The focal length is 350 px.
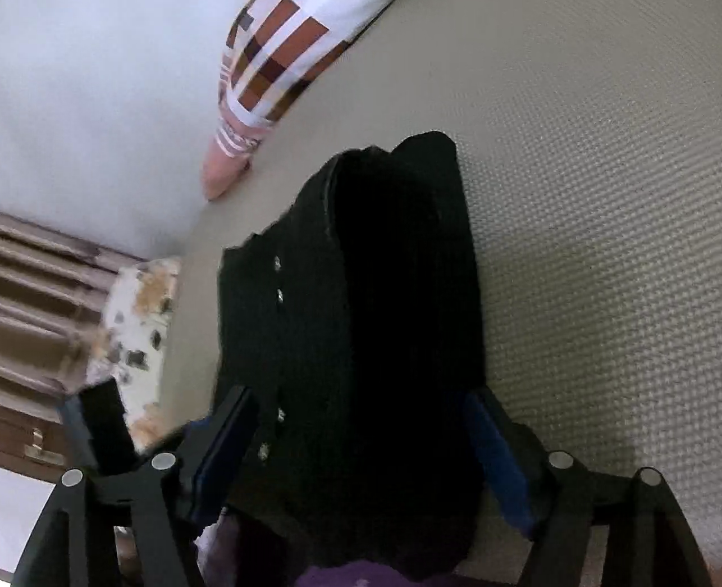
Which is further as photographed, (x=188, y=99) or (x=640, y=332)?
(x=188, y=99)

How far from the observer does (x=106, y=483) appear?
0.061 meters

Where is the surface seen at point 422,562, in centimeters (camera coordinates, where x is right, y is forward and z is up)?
(2.4, 10.2, -10.3)

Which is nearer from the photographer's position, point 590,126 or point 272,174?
point 590,126

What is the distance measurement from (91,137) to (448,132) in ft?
3.138

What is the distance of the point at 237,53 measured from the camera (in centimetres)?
44.7

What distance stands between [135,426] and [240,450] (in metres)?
0.926

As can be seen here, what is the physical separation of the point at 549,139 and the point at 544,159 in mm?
12

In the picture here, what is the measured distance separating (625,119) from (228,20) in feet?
2.181

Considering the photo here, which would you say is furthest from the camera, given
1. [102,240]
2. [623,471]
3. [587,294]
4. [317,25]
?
[102,240]

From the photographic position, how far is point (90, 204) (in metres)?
0.890

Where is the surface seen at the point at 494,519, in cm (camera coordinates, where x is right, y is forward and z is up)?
(5.2, 10.6, -8.7)

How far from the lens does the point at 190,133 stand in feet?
2.332

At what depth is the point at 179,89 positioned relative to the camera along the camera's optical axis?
1.934 ft

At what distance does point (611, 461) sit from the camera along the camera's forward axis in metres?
0.081

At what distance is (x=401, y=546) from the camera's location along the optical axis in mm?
102

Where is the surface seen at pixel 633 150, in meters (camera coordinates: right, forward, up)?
(0.109, 0.098, 0.058)

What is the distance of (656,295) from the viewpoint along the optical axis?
0.084 metres

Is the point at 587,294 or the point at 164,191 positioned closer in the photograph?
the point at 587,294

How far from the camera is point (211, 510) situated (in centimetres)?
6.6

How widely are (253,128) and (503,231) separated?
45.5cm

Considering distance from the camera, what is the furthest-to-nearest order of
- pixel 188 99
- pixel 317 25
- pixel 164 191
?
pixel 164 191, pixel 188 99, pixel 317 25

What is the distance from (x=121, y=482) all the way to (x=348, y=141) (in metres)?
0.289
